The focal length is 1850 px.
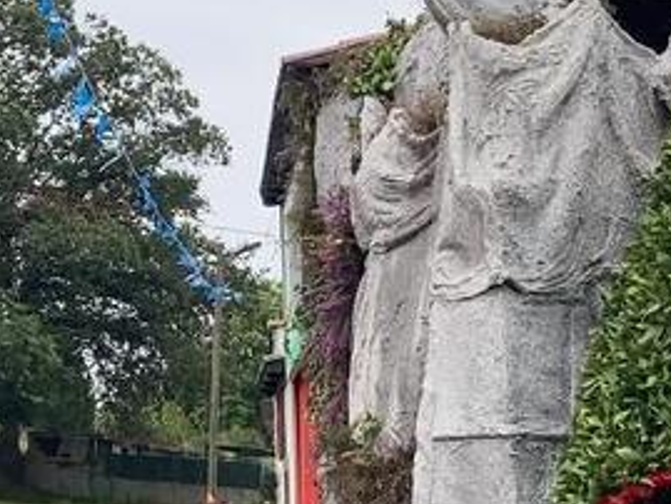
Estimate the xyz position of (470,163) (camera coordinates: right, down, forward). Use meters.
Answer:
(0.64, -0.42, 8.86)

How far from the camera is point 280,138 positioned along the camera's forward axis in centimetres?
1528

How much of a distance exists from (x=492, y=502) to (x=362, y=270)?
3147mm

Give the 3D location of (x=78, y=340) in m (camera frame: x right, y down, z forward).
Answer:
(-7.38, 2.56, 53.24)

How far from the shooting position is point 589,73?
890 centimetres

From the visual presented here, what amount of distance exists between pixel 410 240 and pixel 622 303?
1.91 metres

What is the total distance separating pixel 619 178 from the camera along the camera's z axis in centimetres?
889

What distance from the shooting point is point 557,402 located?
28.0ft

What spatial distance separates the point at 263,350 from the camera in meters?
55.5

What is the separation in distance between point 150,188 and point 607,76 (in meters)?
44.4

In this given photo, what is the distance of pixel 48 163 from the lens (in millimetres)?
54351

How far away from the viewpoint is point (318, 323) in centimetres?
1176

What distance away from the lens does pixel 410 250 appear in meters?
9.95

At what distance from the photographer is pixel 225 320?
56390mm

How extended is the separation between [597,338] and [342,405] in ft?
10.3

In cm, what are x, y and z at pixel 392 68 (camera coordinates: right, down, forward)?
(33, -105, 1067)
